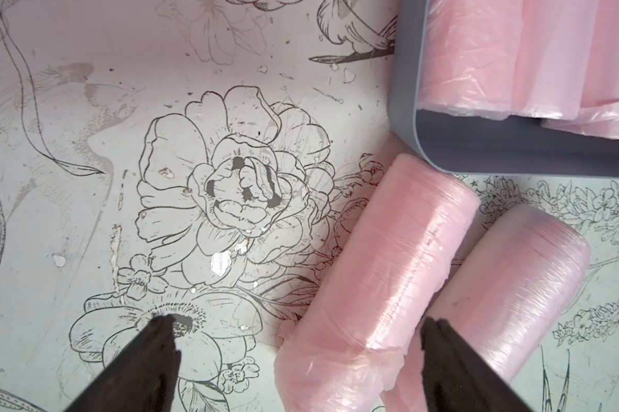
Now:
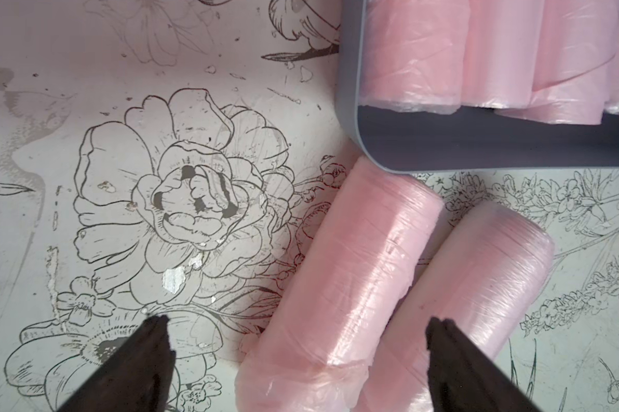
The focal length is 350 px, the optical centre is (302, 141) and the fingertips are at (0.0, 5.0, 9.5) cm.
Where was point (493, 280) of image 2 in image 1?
[528, 280]
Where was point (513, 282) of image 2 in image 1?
[548, 283]
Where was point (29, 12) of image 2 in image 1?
[110, 14]
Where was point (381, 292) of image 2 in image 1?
[419, 282]
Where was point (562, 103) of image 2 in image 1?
out of view
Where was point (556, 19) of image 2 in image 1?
[610, 38]
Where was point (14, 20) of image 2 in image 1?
[97, 21]
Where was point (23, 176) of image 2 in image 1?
[96, 159]
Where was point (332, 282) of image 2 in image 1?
[372, 270]
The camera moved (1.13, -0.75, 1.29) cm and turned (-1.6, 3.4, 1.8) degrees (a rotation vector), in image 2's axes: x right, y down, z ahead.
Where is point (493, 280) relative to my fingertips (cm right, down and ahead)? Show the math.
In image 1: (528, 280)
Lens distortion: small
With the camera's turn undone = (528, 280) rotated by (1.6, -3.4, -1.8) degrees = (501, 258)
Disparity in y = 258 - 280 = -22 px
Pixels from centre = 258 - 141 = 117 px
Depth = (focal length × move down - pixels from centre × move ahead) / disparity = (350 × (-0.75) - 117 × 1.29) / (-22) = (-262.5 - 150.93) / (-22) = -413.43 / (-22) = 18.8 cm
Right of the camera ≈ 10.3 cm
Down from the camera ≈ 7.1 cm
From the fingertips = (right, down, depth) - fingertips = (10.3, 7.1, 18.8) - (0.0, 5.0, 9.5) = (10.3, 2.1, 9.3) cm
Between the fingers? no
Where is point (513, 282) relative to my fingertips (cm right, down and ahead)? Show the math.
In image 1: (548, 283)
Lens distortion: small
With the camera's turn undone = (548, 283) rotated by (1.6, -3.4, -1.8) degrees = (520, 259)
Disparity in y = 259 - 282 = -23 px
Pixels from centre = 259 - 141 = 118 px
Depth = (focal length × move down - pixels from centre × move ahead) / disparity = (350 × (-0.75) - 118 × 1.29) / (-23) = (-262.5 - 152.22) / (-23) = -414.72 / (-23) = 18.0 cm
Right of the camera ≈ 10.9 cm
Down from the camera ≈ 6.8 cm
From the fingertips = (right, down, depth) - fingertips = (10.9, 6.8, 18.0) - (0.0, 5.0, 9.5) = (10.9, 1.8, 8.5) cm
Between the fingers? no
